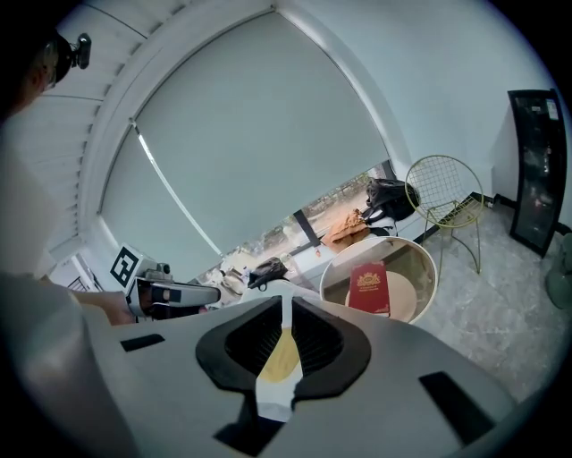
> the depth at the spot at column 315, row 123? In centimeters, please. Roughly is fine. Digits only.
84
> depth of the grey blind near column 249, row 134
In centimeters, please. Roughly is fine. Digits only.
88
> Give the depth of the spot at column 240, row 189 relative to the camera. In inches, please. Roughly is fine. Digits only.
41
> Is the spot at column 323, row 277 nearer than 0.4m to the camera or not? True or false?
False
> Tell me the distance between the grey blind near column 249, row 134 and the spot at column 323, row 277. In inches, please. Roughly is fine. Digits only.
44
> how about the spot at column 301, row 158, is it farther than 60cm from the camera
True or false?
True
